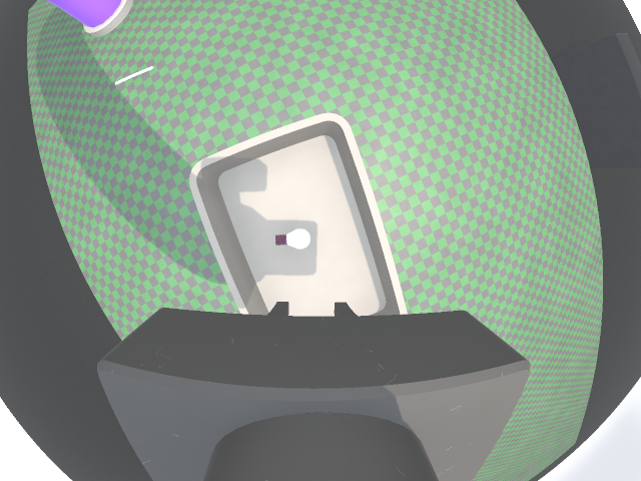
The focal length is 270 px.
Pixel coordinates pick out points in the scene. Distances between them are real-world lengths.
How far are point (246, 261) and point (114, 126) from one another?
25.5 cm

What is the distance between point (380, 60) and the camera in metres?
0.270

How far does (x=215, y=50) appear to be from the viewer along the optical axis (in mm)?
257

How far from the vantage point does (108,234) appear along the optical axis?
0.289 metres

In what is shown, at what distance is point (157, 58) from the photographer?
25.2cm

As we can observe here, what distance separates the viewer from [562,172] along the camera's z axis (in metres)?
0.304

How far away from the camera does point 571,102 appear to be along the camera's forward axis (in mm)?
961

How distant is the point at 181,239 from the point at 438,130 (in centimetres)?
33.1

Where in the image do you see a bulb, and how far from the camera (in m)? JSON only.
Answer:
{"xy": [294, 238], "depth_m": 0.278}

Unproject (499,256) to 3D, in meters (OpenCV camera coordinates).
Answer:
(0.245, 0.021, 0.320)

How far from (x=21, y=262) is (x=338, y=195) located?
210.0 centimetres

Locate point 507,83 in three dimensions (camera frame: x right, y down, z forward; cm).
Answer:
(26.3, -22.0, 27.8)

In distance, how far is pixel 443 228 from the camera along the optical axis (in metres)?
0.309

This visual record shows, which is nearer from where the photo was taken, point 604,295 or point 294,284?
point 294,284

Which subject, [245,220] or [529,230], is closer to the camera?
[245,220]

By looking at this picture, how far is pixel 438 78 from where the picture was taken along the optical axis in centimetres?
27.6

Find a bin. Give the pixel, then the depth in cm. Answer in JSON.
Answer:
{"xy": [288, 204], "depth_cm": 29.3}

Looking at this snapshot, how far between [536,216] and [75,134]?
0.680m
